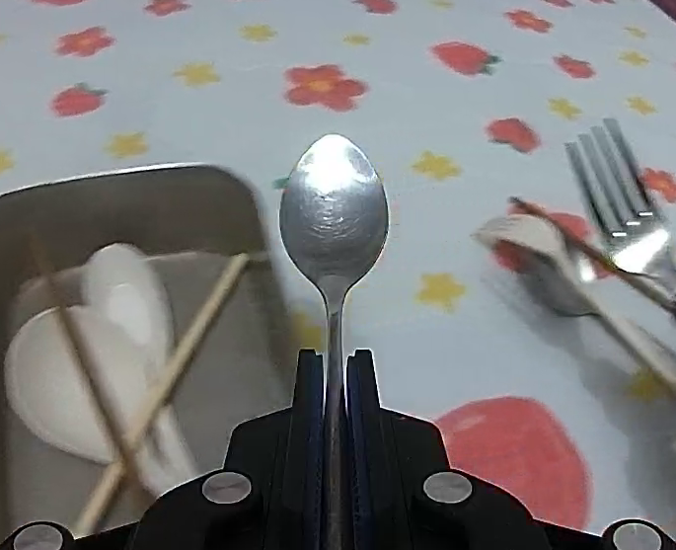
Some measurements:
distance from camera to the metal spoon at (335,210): 0.160 metres
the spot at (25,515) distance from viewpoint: 0.195 metres
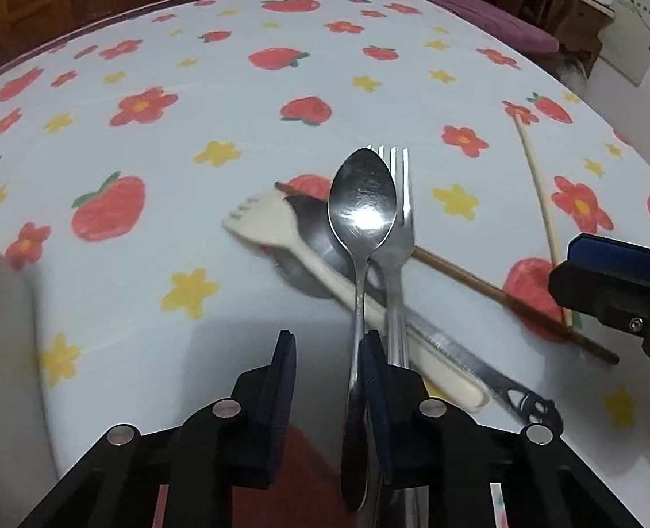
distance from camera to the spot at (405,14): 0.386 metres
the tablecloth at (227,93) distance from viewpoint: 0.237 metres
